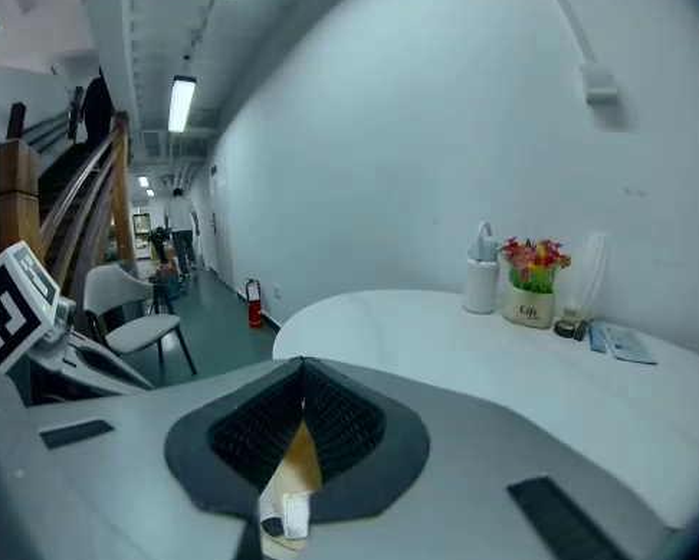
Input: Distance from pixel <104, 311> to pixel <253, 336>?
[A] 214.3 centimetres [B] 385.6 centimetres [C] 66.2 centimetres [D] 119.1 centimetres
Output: D
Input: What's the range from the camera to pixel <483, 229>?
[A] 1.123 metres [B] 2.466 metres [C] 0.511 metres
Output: C
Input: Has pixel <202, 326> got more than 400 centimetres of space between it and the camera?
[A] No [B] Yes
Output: A
